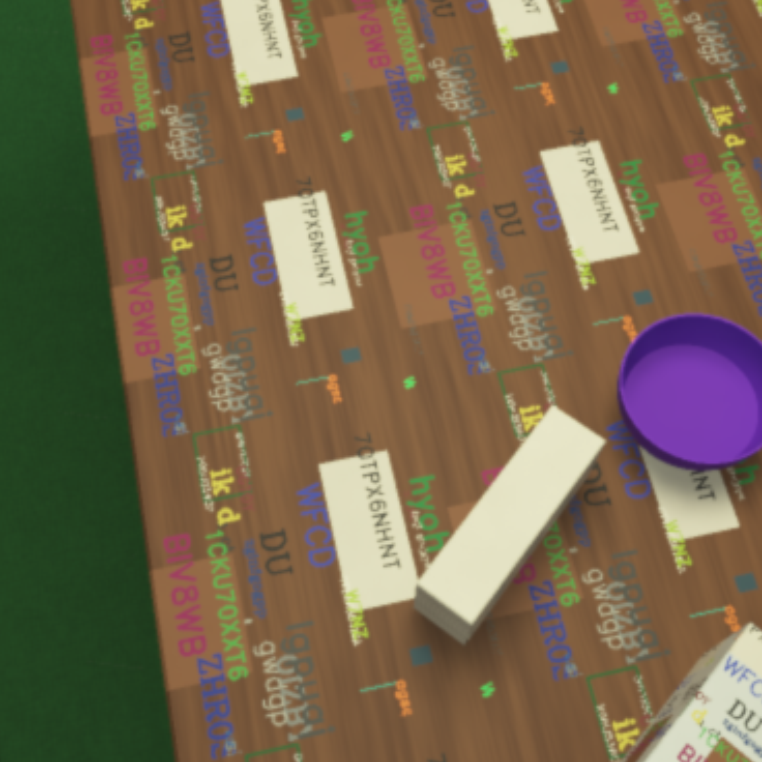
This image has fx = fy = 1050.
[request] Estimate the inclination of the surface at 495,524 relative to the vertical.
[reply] 90 degrees
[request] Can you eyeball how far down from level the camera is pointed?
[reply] 65 degrees
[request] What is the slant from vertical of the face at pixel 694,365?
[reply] 90 degrees
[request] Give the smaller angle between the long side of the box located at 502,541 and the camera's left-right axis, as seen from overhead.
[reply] 53 degrees
